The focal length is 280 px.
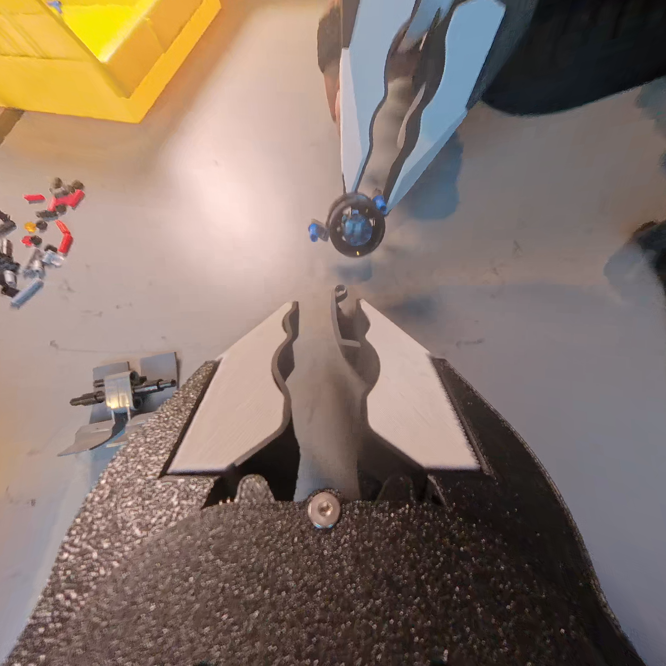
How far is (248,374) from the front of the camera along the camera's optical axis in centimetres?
8.9

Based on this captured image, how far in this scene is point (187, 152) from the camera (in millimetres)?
244

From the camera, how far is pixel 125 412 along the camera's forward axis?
16.9 centimetres

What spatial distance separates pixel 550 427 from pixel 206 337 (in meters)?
0.202

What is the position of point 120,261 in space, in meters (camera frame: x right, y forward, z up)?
(-0.162, 0.213, 0.055)

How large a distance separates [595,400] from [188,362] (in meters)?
0.229

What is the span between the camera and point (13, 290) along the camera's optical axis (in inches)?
8.24

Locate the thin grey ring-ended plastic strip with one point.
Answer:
(336,313)

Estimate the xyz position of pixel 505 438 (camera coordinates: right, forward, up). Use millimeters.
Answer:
(43, 70, -26)

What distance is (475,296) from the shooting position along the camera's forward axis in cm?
16.9

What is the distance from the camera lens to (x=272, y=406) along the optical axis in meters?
0.078

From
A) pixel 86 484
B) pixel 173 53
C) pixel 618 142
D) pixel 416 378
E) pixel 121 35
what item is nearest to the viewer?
pixel 416 378

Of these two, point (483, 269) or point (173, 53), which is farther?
point (173, 53)

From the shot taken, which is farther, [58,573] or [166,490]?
[58,573]

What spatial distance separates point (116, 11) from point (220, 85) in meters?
0.231

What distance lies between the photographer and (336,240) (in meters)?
0.161

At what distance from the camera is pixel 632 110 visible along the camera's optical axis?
19.8cm

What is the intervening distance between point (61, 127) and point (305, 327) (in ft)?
1.115
